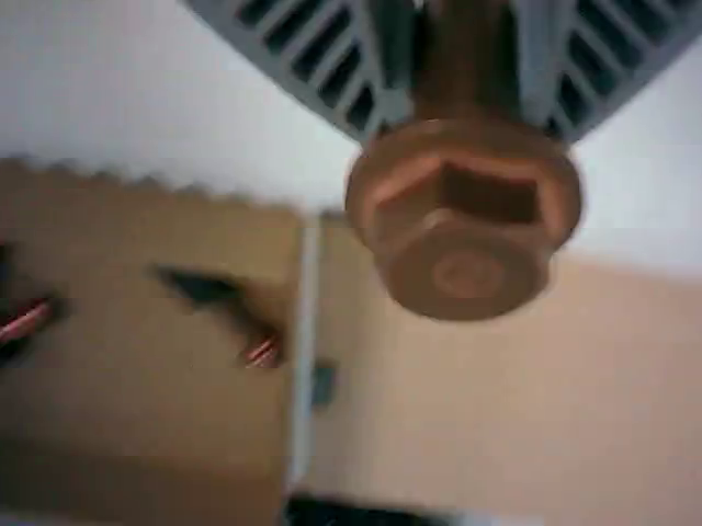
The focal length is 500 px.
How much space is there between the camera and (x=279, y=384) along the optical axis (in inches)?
12.02

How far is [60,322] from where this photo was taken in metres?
0.300

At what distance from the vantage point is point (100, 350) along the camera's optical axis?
29.7cm

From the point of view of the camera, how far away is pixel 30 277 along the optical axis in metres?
0.304

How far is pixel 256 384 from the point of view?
0.995 ft

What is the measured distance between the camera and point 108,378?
29.3cm

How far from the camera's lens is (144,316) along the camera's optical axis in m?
0.307

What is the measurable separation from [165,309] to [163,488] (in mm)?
101

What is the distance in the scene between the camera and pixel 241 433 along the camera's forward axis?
0.963 ft

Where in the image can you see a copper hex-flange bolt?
[463, 219]

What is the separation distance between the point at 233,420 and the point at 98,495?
0.256 feet

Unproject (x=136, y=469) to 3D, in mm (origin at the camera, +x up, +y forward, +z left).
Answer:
(-118, 277, 112)

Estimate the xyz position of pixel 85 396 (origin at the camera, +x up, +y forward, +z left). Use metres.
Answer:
(-0.080, 0.288, 0.146)

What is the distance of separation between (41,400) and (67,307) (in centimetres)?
5.5
